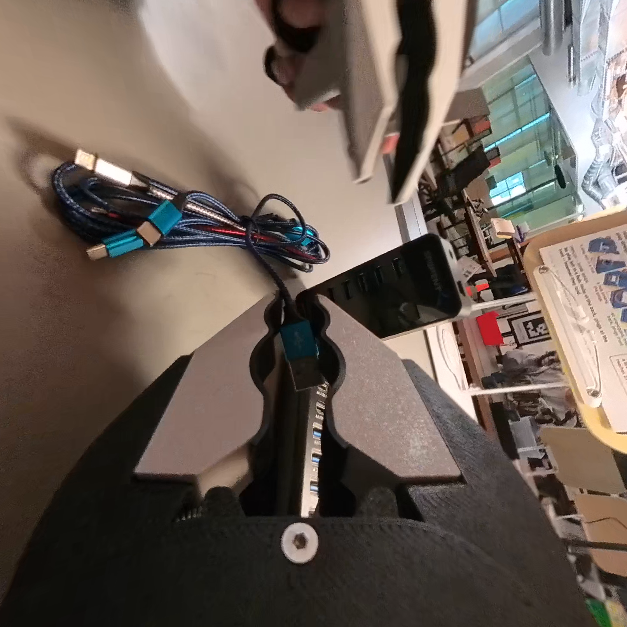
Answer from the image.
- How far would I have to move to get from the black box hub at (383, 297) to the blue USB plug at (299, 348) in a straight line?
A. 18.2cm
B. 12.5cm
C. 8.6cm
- C.
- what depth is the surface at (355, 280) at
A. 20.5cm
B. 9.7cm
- A.
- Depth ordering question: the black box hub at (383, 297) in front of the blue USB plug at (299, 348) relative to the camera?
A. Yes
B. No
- B.
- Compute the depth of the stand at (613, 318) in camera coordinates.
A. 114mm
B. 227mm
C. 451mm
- C.
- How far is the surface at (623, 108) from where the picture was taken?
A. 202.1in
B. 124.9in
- A.
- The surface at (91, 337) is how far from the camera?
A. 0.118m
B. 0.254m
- A.
